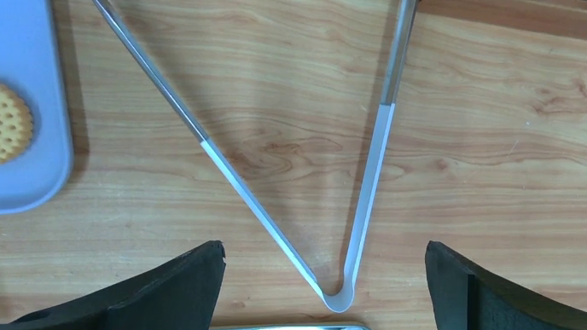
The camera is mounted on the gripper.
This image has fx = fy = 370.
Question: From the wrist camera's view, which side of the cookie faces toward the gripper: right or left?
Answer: Right

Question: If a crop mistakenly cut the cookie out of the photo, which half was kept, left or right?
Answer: Right

